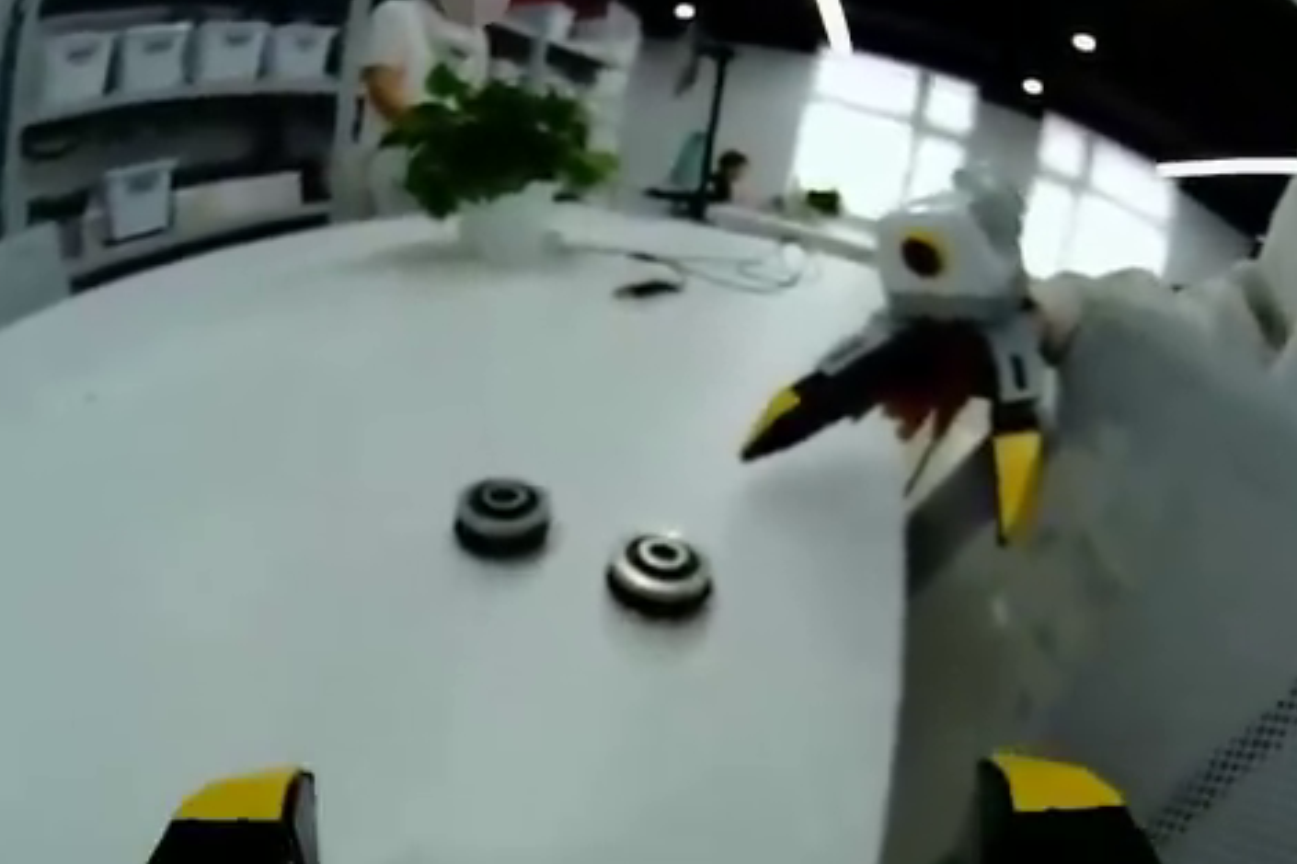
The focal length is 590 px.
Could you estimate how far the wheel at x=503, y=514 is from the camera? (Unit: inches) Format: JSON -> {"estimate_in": 9.7}
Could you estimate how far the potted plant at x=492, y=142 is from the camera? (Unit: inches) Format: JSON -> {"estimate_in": 27.0}
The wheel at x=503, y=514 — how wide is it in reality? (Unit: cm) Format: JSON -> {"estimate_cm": 4.2}
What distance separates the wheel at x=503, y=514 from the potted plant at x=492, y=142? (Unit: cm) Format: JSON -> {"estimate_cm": 68.6}
